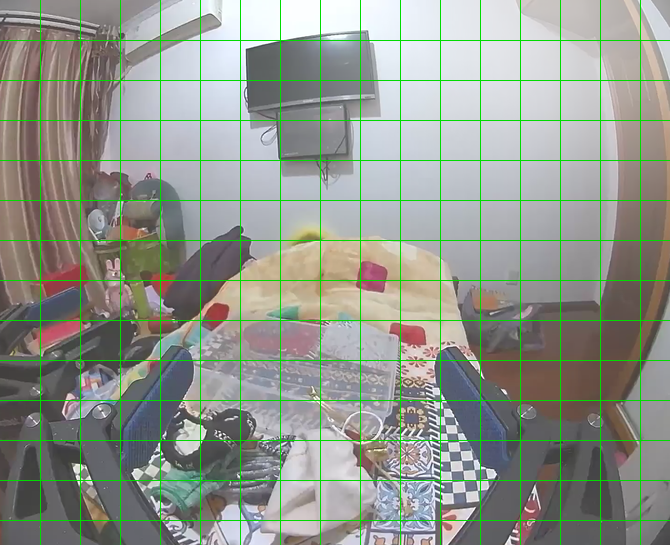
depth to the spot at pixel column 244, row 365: 426 millimetres
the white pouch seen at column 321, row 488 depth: 184 millimetres
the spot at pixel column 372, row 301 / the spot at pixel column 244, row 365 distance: 410 millimetres
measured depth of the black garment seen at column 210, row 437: 209 millimetres
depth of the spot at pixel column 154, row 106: 1524 millimetres
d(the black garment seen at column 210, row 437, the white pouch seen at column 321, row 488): 108 millimetres
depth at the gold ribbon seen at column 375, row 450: 250 millimetres
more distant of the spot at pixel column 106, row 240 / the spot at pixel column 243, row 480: The spot at pixel column 106, row 240
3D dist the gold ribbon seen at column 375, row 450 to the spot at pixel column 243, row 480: 134 millimetres
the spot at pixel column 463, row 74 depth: 1239 millimetres
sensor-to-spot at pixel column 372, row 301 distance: 749 millimetres
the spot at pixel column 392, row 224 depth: 1616 millimetres
